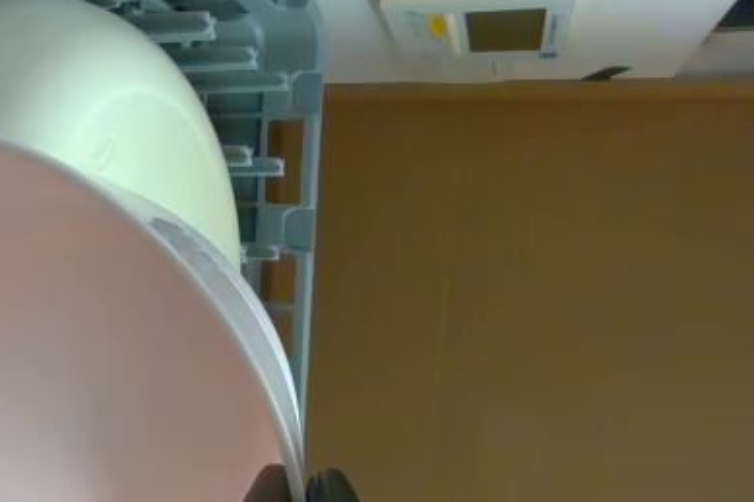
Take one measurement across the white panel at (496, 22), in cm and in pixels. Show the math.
True size ≈ 12.0 cm
Opposite edges: (389, 31), (569, 17)
Apparent size = √((569 - 389)² + (31 - 17)²) = 181 px
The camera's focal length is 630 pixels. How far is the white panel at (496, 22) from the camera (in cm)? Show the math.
Depth = focal length · true size / apparent size = 630 · 12.0 / 181 = 41.8 cm
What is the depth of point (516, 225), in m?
0.623
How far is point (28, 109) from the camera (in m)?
0.182
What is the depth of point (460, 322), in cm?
63.5
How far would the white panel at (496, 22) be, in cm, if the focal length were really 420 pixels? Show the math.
Depth = focal length · true size / apparent size = 420 · 12.0 / 181 = 27.8 cm
